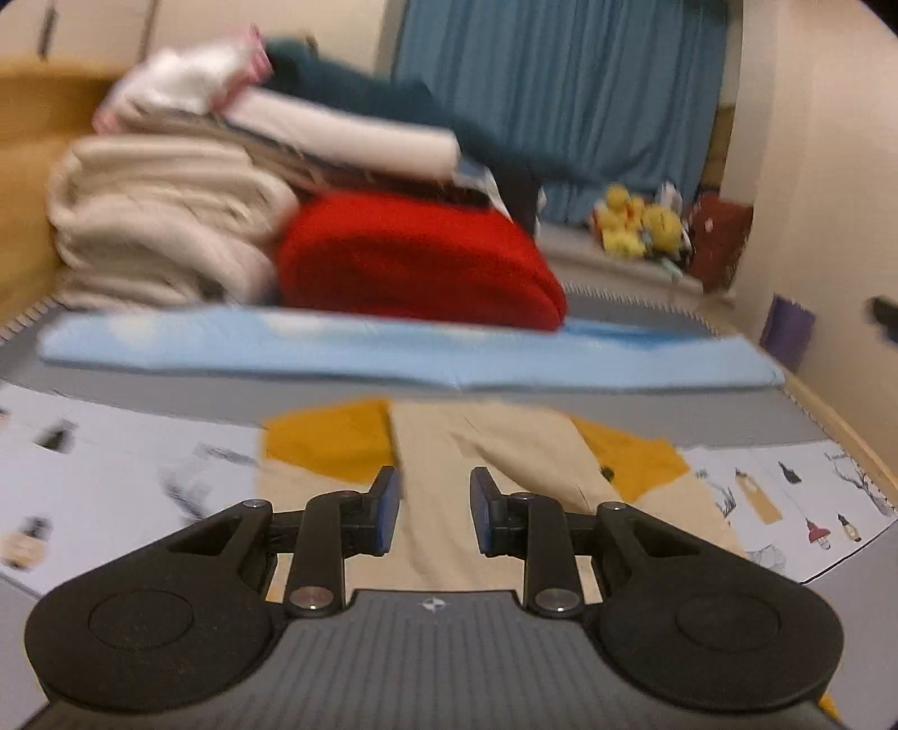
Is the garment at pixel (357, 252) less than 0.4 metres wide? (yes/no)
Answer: Yes
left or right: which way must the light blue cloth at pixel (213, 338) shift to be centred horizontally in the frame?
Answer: Right
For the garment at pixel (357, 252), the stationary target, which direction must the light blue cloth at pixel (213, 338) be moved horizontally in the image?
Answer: Right
